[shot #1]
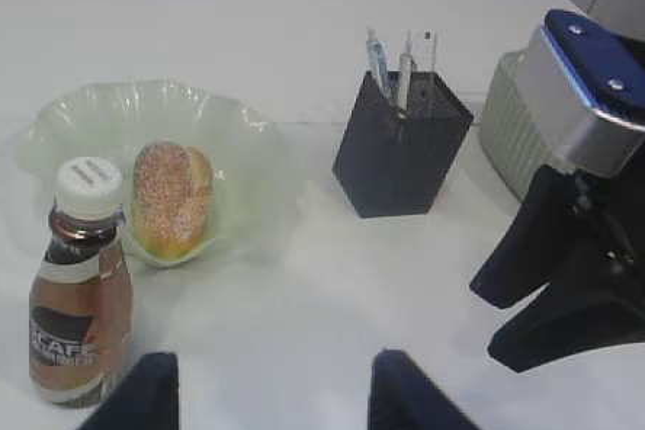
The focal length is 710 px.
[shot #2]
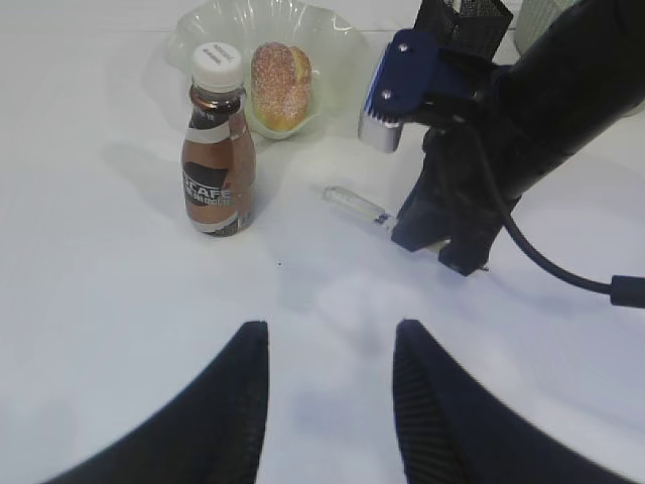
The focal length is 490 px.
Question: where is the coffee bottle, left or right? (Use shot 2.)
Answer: Left

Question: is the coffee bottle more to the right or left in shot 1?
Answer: Left

